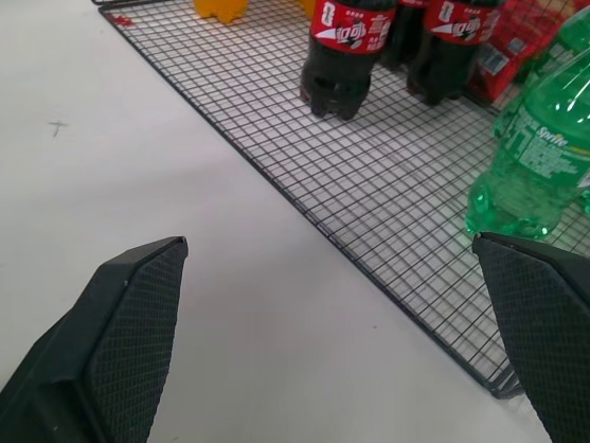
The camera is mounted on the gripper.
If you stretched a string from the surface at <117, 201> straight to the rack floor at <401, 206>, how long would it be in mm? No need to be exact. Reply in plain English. About 198 mm, straight-line.
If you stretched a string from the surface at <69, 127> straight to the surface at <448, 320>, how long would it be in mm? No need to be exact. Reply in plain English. About 291 mm, straight-line.
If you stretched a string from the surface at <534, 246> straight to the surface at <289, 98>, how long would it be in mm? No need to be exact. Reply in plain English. About 322 mm, straight-line.
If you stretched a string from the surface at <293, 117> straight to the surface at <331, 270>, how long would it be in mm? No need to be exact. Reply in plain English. About 157 mm, straight-line.
